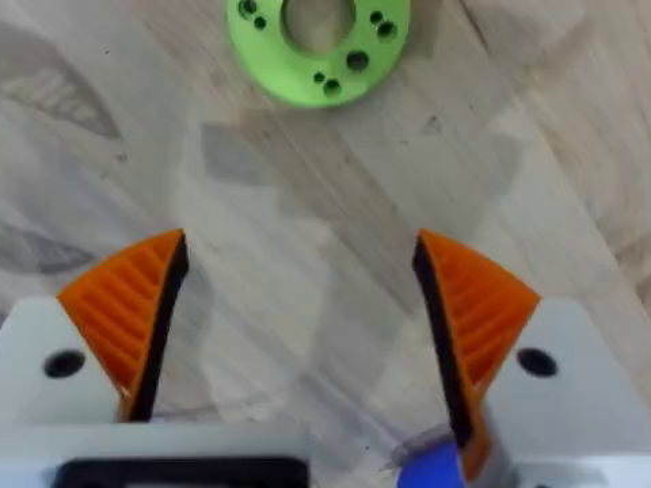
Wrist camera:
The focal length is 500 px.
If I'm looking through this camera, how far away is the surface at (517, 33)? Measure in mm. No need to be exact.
262
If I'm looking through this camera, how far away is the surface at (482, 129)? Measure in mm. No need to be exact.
292
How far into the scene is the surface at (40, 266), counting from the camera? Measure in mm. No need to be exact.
352
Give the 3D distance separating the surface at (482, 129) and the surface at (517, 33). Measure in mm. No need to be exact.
53
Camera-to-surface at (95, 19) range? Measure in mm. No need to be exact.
257
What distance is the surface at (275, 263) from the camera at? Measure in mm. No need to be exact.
348
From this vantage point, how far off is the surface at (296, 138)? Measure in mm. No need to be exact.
296
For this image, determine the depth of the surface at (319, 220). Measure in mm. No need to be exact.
328
